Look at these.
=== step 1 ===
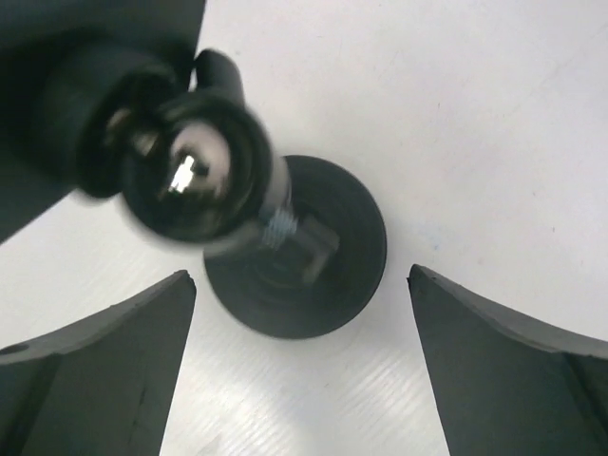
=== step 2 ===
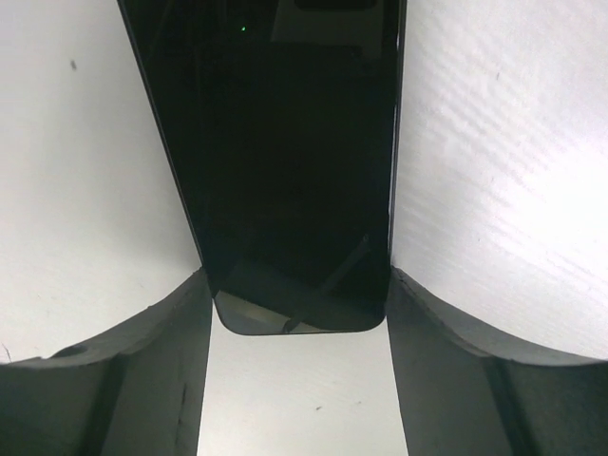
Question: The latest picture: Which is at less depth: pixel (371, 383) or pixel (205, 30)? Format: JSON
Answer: {"answer": "pixel (205, 30)"}

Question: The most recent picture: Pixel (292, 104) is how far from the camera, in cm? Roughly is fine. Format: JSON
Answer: {"answer_cm": 11}

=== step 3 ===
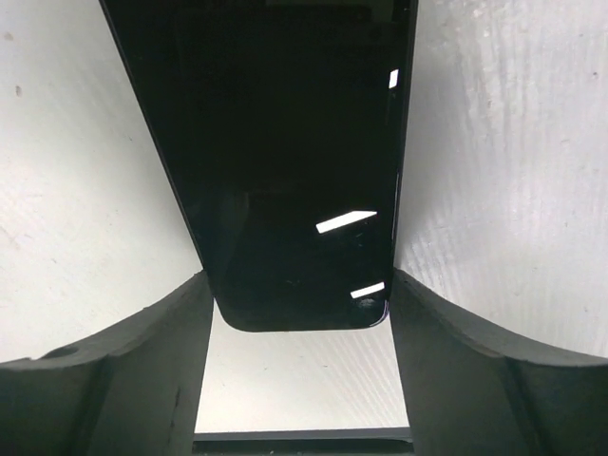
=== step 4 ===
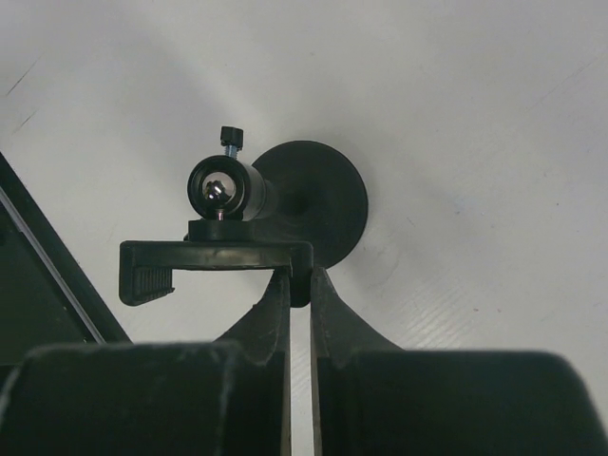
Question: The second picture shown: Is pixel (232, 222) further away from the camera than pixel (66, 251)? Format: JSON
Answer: {"answer": false}

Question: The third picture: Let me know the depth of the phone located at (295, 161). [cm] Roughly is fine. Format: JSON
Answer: {"answer_cm": 11}

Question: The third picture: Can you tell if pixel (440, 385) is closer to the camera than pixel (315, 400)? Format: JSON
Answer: {"answer": true}

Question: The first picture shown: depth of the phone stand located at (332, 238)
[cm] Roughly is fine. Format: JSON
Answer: {"answer_cm": 22}

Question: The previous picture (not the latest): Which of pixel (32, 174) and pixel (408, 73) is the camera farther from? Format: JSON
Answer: {"answer": "pixel (32, 174)"}

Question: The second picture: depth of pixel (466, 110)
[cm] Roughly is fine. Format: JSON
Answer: {"answer_cm": 11}

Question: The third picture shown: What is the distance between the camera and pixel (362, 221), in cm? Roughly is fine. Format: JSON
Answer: {"answer_cm": 12}

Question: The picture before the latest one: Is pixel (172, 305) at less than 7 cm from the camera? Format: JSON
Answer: {"answer": false}

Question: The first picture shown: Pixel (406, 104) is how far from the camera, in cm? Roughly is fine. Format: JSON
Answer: {"answer_cm": 24}

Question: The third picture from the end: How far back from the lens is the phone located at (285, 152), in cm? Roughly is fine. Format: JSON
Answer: {"answer_cm": 11}

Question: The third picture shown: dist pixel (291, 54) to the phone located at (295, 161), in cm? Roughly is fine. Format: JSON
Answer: {"answer_cm": 3}

